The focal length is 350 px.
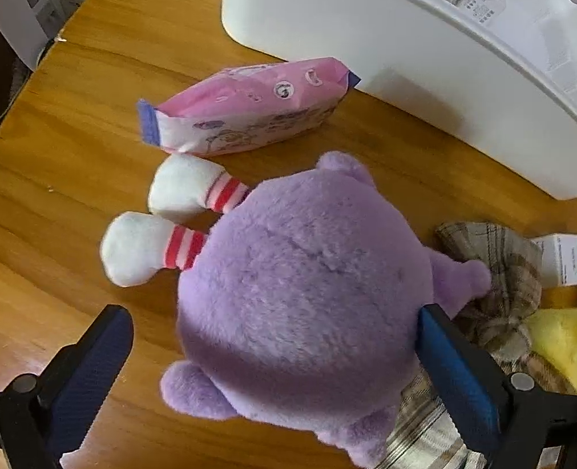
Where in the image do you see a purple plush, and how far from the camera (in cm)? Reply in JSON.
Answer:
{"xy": [302, 285], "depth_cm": 9.1}

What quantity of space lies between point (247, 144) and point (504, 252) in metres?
0.13

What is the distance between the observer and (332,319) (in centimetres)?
9.0

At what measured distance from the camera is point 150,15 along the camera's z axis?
0.497ft

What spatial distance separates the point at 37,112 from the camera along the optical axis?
0.13 meters

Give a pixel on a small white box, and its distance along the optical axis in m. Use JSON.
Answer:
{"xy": [568, 260], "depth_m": 0.164}

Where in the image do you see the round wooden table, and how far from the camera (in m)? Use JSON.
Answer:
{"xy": [40, 200], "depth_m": 0.126}

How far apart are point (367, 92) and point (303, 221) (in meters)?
0.11

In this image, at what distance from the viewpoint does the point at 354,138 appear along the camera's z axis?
0.550ft

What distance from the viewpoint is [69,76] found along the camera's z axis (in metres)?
0.14

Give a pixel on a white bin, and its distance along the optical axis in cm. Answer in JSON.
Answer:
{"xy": [382, 17], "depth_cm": 11.8}

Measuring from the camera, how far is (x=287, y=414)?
94 millimetres

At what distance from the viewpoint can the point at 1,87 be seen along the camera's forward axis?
444 mm

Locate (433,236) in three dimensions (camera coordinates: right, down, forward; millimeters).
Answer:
(75, 2, 170)

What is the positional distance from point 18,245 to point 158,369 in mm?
82

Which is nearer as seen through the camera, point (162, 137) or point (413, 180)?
point (162, 137)

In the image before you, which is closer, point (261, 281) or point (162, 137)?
point (261, 281)

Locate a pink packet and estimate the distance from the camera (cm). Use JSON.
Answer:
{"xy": [251, 105], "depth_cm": 11.9}

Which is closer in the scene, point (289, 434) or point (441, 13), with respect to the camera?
point (441, 13)

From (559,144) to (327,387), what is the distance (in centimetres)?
17.7

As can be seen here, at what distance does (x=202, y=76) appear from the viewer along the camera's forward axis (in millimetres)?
153

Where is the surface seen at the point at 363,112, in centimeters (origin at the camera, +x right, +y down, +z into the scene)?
(3.9, -6.3, 17.2)
